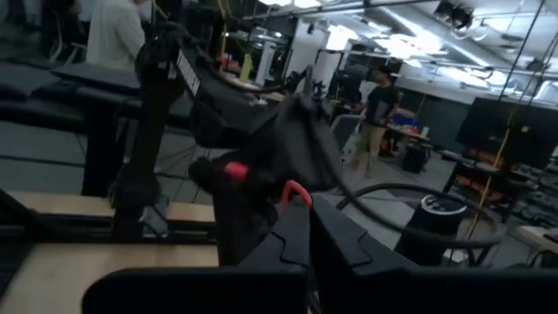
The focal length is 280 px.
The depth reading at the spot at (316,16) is 15.7 ft.
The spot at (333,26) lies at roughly 16.2 ft from the camera.
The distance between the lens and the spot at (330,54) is 16.3 ft.
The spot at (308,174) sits 0.7 ft from the camera.
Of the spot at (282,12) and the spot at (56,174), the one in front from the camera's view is the spot at (56,174).
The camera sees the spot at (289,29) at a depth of 16.0 ft.
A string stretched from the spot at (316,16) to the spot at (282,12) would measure 1.9 ft.
